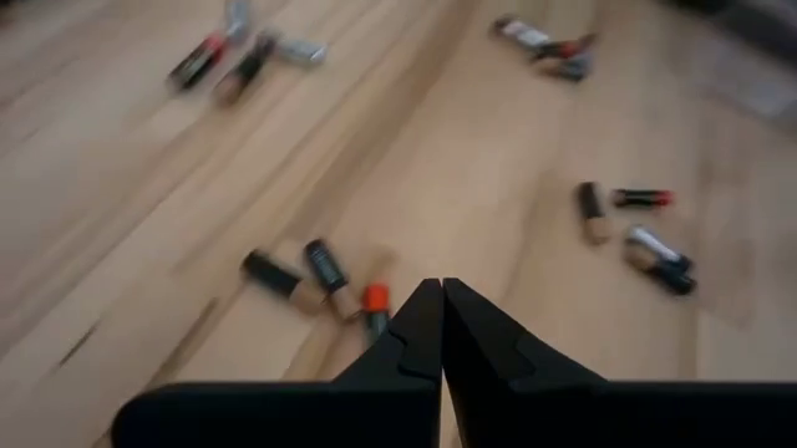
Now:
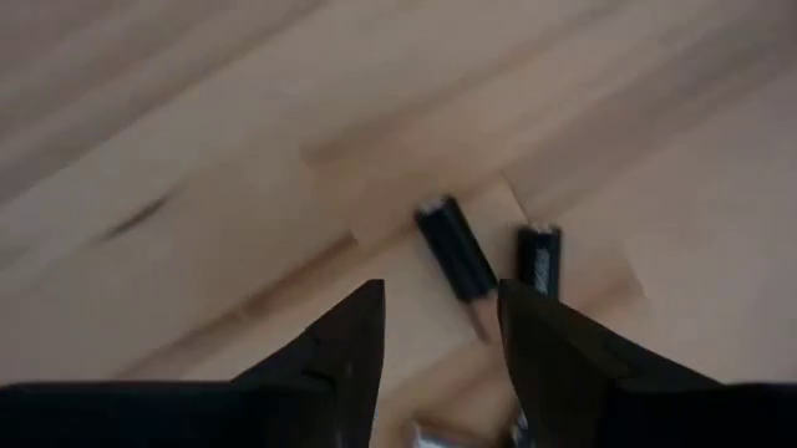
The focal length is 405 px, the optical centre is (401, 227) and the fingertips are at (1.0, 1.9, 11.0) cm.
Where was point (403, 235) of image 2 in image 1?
[245, 285]
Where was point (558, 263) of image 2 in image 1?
[334, 258]
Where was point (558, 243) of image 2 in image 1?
[326, 245]
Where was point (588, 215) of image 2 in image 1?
[349, 231]
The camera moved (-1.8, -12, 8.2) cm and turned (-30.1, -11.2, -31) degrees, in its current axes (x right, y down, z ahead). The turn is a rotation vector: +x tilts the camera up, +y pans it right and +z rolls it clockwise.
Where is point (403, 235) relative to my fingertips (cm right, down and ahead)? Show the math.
In image 1: (245, 285)
Lens distortion: small
Corrected for the turn = (245, 285) rotated by (30.1, 11.2, 31) degrees = (368, 1)
Parallax in y = 1 - 235 = -234 px
Pixels from centre = 1 - 227 = -226 px
Depth = (focal length × move down - pixels from centre × move ahead) / parallax = (405 × (-12) - (-226) × 8.2) / (-234) = (-4860 - (-1853.2)) / (-234) = -3006.8 / (-234) = 12.8 cm
Right of the camera = (x - centre x) × depth / focal length = (403 - 401) × 12.8 / 405 = 0.1 cm
Down from the camera = (y - centre y) × depth / focal length = (235 - 227) × 12.8 / 405 = 0.3 cm
From the fingertips = (right, down, depth) - fingertips = (0.1, 0.3, 12.8) - (1.0, 1.9, 11.0) = (-0.9, -1.6, 1.8) cm
If I closed now, would that point be between the fingertips? no
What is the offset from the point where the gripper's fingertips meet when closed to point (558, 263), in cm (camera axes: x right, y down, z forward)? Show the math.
In image 1: (334, 258)
Lens distortion: small
Corrected for the turn = (334, 258) rotated by (30.1, 11.2, 31) degrees = (463, 21)
Parallax in y = 21 - 263 = -242 px
Pixels from centre = 21 - 227 = -206 px
Depth = (focal length × move down - pixels from centre × move ahead) / parallax = (405 × (-12) - (-206) × 8.2) / (-242) = (-4860 - (-1689.2)) / (-242) = -3170.8 / (-242) = 13.1 cm
Right of the camera = (x - centre x) × depth / focal length = (558 - 401) × 13.1 / 405 = 5.1 cm
Down from the camera = (y - centre y) × depth / focal length = (263 - 227) × 13.1 / 405 = 1.2 cm
From the fingertips = (right, down, depth) - fingertips = (5.1, 1.2, 13.1) - (1.0, 1.9, 11.0) = (4.1, -0.7, 2.1) cm
If I closed now, would that point be between the fingertips? no
